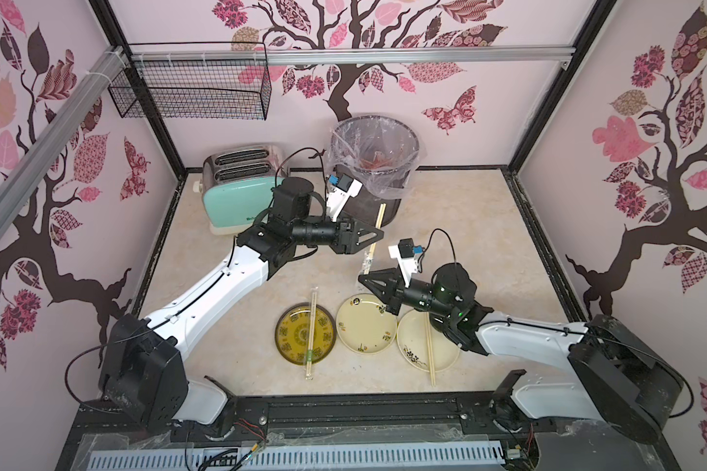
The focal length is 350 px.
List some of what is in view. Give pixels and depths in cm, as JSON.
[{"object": "wrapped chopsticks on green plate", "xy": [313, 312], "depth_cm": 88.3}, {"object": "clear plastic bin liner", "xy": [382, 151], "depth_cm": 107.0}, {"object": "black base rail", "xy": [348, 414], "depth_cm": 76.6}, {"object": "dark green yellow plate", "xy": [293, 326], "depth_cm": 88.3}]
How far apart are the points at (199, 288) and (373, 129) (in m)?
0.69
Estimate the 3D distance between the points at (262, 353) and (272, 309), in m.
0.11
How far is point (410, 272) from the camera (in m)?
0.71
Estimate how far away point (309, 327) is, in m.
0.86
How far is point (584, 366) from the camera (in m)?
0.44
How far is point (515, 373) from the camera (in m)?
0.69
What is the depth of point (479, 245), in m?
1.04
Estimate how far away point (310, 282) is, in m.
0.96
